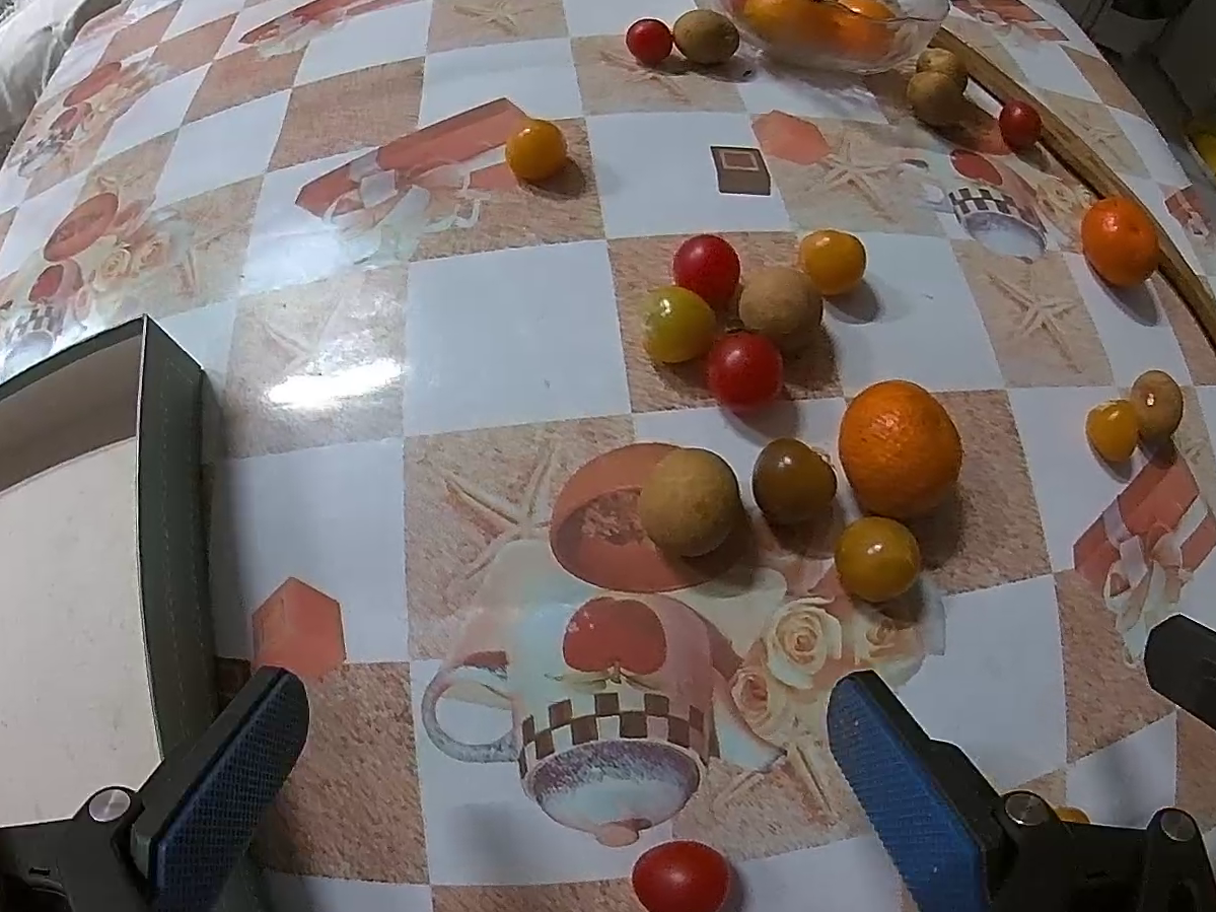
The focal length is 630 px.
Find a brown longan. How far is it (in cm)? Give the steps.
Position in the image: (689, 500)
Opposite edges: (652, 540), (729, 466)
Span in the image = √((729 - 652)² + (540 - 466)²) = 107 px
Real span ≈ 2.6 cm
Distance from the camera = focal length · real span / span in the image = 630 · 2.6 / 107 = 15.3 cm
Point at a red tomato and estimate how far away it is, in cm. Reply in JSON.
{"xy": [681, 883], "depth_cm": 12.6}
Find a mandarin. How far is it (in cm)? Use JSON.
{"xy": [901, 448], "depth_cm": 14.0}
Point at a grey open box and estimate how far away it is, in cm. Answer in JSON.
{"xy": [172, 509], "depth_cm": 15.4}
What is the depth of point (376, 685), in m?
0.160
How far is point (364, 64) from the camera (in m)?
0.235
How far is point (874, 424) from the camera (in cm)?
14.4
